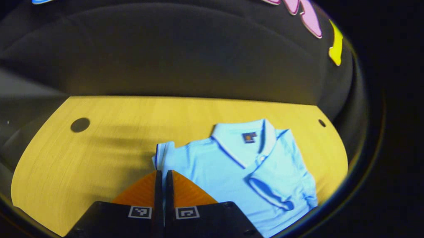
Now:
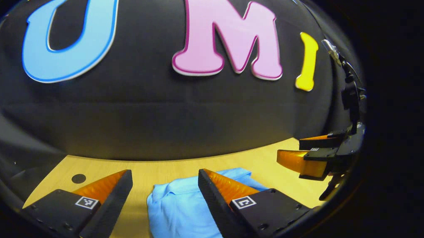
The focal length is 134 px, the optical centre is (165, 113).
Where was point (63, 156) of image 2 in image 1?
[64, 98]
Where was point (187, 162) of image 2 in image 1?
[222, 102]
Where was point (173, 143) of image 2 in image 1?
[216, 72]
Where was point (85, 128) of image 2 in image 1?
[95, 46]
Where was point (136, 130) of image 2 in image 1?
[172, 46]
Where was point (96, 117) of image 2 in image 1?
[116, 26]
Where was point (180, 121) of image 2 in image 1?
[233, 42]
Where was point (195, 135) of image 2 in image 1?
[244, 67]
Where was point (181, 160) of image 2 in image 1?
[216, 101]
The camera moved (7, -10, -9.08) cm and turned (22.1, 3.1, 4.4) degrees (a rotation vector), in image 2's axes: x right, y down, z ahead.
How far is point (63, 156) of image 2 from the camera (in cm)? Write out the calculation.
Same point in image 1: (64, 98)
Lens distortion: too large to triangulate
Depth by eye ≈ 40.9 cm
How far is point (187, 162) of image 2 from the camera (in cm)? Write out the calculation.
Same point in image 1: (222, 102)
Lens distortion: too large to triangulate
Depth by eye ≈ 44.1 cm
